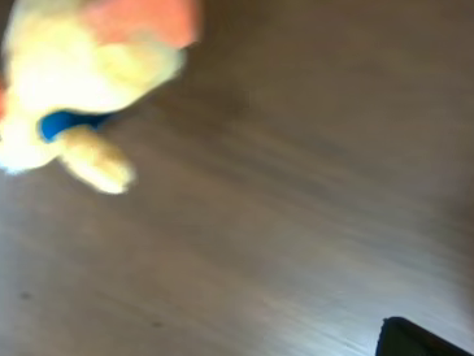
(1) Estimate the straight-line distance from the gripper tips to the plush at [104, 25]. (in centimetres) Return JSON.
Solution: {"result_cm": 12.2}
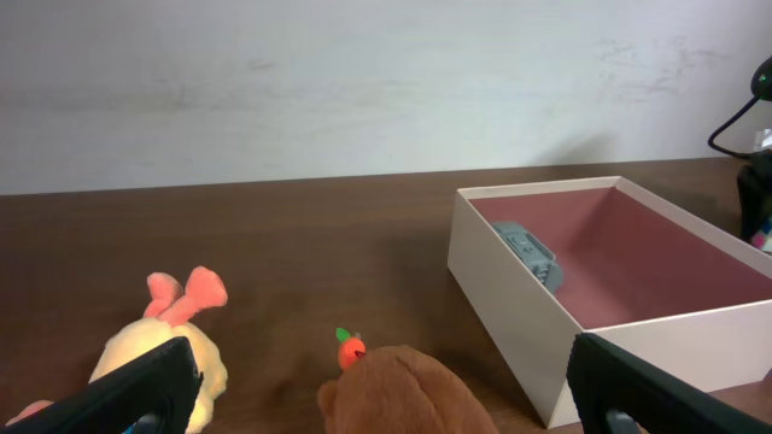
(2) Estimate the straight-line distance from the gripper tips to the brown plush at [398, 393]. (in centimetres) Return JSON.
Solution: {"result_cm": 10.6}
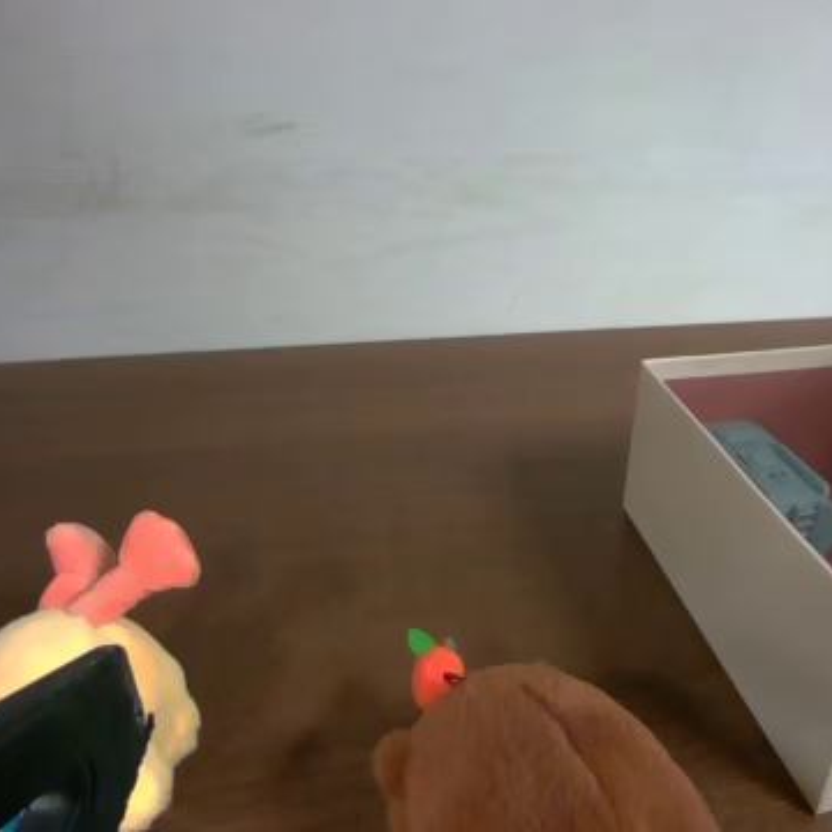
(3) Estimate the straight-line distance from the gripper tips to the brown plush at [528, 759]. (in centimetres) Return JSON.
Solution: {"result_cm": 10.6}
